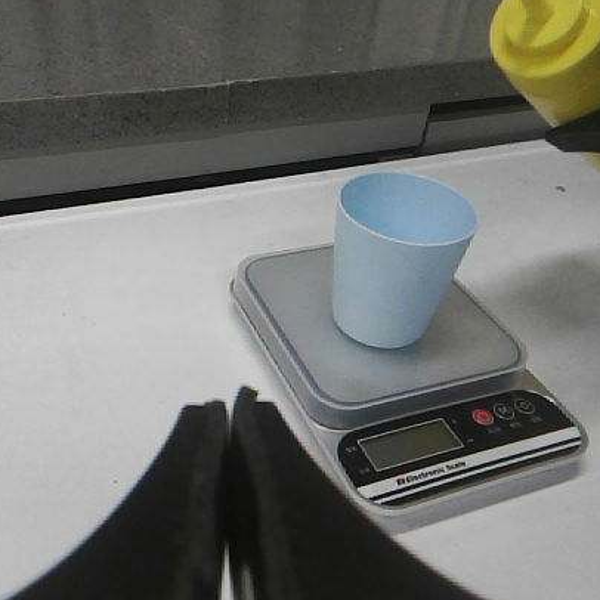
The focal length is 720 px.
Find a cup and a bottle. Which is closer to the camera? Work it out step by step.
Cup: pixel (405, 226), depth ≈ 43.0 cm
Bottle: pixel (562, 46), depth ≈ 34.2 cm
Compare the depths: 34.2 < 43.0
Closer: bottle
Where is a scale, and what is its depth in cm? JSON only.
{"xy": [438, 427], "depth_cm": 39.7}
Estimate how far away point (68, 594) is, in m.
0.07
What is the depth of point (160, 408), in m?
0.42
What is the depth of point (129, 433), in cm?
40.6
